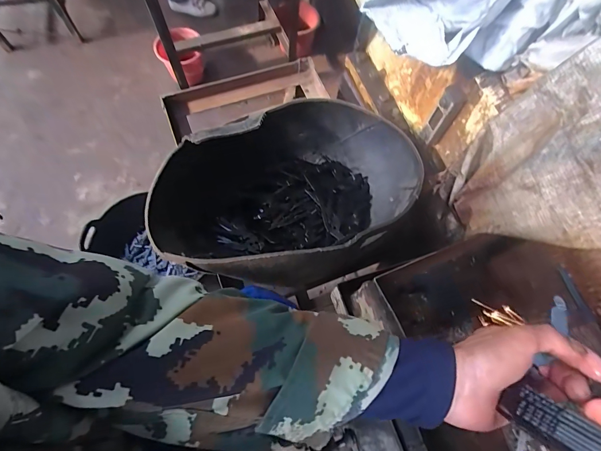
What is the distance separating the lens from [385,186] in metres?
0.69

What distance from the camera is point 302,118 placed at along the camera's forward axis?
662 millimetres

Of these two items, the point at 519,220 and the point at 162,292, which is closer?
the point at 162,292

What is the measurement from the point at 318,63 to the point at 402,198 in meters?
1.43

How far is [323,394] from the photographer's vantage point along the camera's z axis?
25.2 centimetres

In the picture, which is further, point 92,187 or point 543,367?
point 92,187

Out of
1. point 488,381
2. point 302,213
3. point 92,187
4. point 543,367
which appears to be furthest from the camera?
point 92,187

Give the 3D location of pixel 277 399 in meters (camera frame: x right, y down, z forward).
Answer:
(-0.017, 0.127, 0.249)

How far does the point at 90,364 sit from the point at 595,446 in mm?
351

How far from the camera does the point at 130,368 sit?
0.22 metres

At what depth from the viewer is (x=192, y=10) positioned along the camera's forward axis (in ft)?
6.69

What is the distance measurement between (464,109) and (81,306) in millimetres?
545

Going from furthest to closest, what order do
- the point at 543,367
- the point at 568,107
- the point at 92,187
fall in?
the point at 92,187
the point at 568,107
the point at 543,367

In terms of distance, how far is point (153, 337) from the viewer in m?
0.23

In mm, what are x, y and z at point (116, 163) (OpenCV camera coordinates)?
(-908, -305, 1682)

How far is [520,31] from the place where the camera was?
0.41 meters

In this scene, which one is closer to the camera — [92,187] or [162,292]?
[162,292]

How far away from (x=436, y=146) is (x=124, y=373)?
587mm

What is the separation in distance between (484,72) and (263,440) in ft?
1.70

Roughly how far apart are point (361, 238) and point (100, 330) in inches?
13.31

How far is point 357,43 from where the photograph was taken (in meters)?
0.74

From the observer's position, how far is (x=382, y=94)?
715 millimetres

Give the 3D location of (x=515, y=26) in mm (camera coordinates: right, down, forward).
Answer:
(263, -243, 417)
